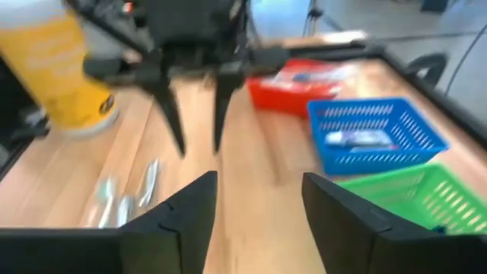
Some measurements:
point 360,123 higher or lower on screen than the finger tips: higher
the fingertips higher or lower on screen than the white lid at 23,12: lower
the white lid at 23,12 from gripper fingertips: 38.5 cm
